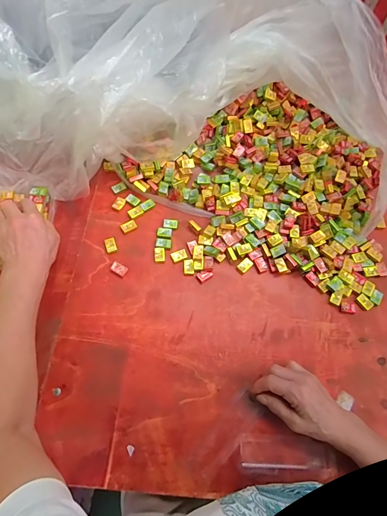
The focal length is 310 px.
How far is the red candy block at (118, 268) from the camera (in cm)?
51.2
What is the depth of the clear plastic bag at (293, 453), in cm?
42.4
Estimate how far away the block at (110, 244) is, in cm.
52.7
